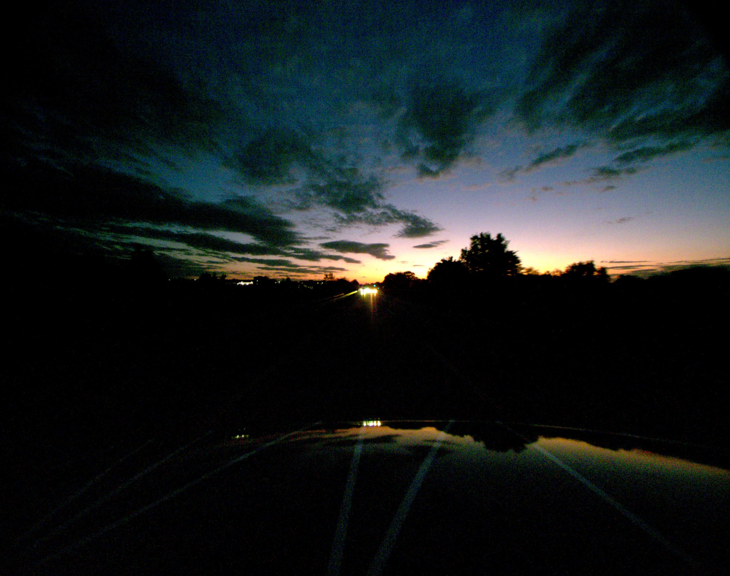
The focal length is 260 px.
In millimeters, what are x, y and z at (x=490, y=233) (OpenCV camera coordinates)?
(21613, -9916, 44674)

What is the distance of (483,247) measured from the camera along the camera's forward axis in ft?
149

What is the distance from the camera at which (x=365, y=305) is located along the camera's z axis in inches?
962

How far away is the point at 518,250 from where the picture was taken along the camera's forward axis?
43.1m

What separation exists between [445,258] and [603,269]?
50543 millimetres

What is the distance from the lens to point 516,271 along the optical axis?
3868 cm

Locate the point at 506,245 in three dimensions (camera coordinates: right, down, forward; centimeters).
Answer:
(2192, -710, 4015)

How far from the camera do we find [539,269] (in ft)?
108

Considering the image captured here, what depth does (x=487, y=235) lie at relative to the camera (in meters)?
43.9

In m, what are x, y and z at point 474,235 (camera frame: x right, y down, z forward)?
(19.03, -9.70, 45.24)

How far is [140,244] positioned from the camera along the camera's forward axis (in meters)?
45.9

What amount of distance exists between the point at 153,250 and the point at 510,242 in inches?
2429

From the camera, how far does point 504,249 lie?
133 feet

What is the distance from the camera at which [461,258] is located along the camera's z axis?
51938 millimetres

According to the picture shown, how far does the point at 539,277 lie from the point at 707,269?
14.0 m

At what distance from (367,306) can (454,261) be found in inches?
1822

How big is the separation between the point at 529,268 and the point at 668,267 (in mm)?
21321
